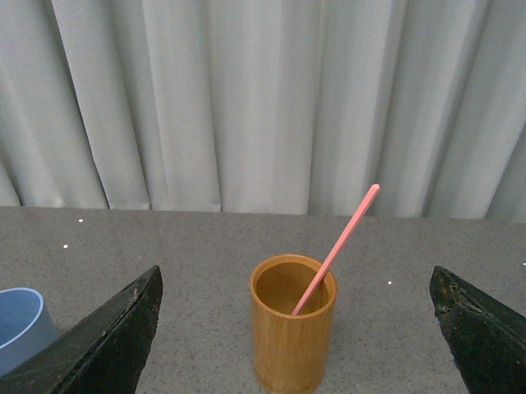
Q: How far do you have to raise or lower the gripper, in its own frame, to point straight at the blue cup?
A: Down by 17.5 centimeters.
Q: Give the along-axis distance from the fingertip plane to the blue cup.
A: Approx. 11.4 centimeters.
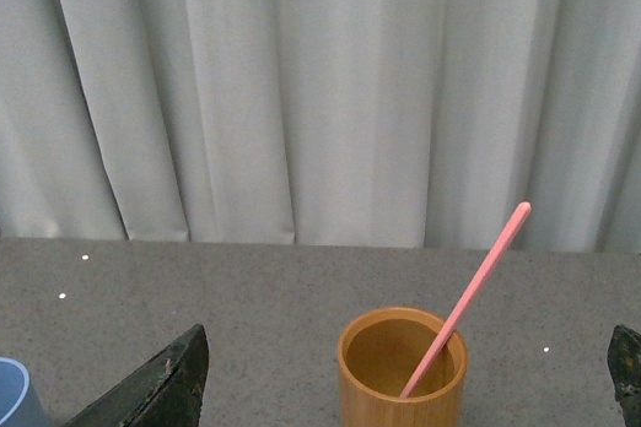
Q: How far do you have to raise or lower the gripper, in its own frame, to point straight at the blue cup?
A: Down by 17.6 centimeters.
Q: Give the along-axis distance from the fingertip plane to the blue cup.
A: Approx. 11.5 centimeters.
